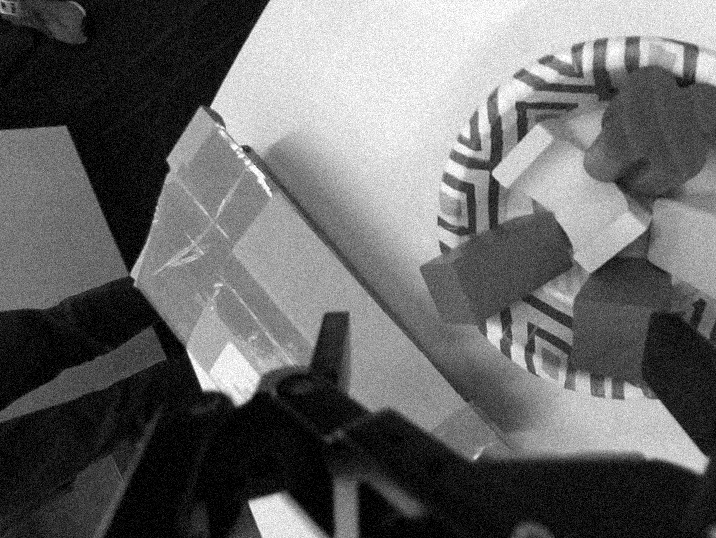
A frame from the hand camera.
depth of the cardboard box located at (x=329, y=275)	0.271 m.
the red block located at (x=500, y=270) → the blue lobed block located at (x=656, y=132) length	0.078 m.
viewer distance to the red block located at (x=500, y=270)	0.230 m.
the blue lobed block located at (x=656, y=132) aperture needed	0.037 m.
